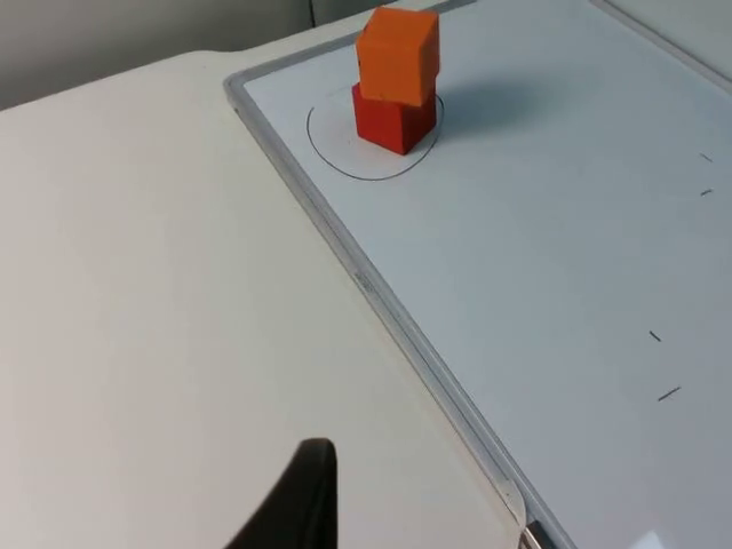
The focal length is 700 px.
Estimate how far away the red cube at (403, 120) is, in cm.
59.5
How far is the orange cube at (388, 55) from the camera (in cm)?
53.6
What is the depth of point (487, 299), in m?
0.483
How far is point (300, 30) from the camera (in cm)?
82.0
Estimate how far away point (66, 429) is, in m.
0.444
